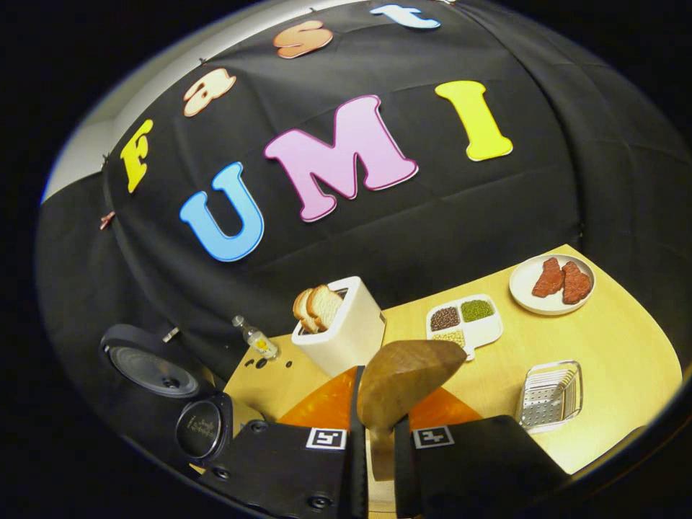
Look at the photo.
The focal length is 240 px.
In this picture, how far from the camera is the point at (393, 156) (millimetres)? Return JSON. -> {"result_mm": 569}
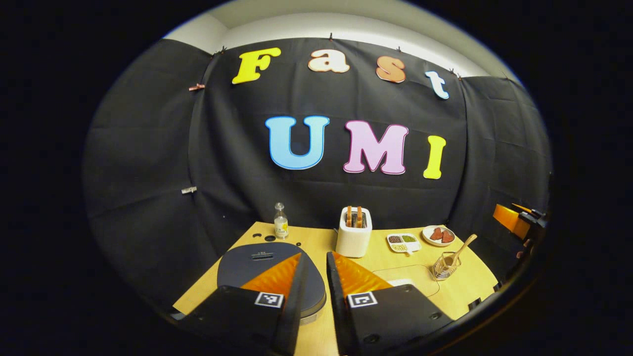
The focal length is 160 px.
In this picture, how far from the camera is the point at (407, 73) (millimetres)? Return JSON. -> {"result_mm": 652}
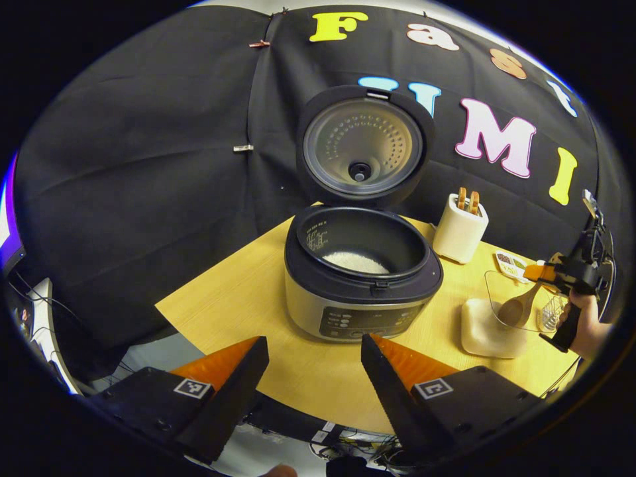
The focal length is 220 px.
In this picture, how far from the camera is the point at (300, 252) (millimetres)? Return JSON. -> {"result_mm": 284}
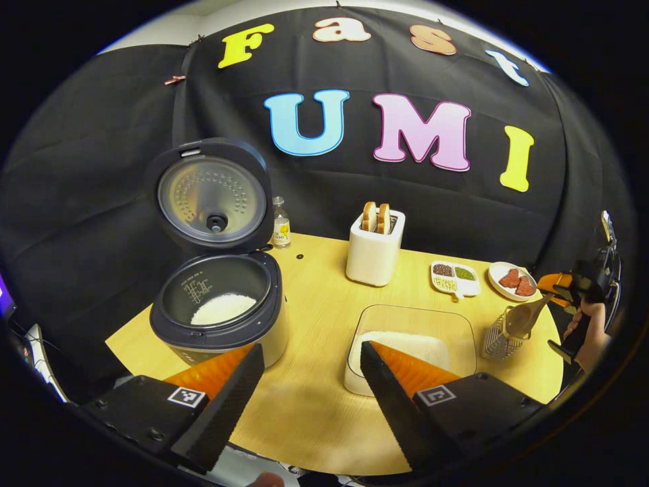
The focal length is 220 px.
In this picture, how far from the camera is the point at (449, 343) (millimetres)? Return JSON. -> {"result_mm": 366}
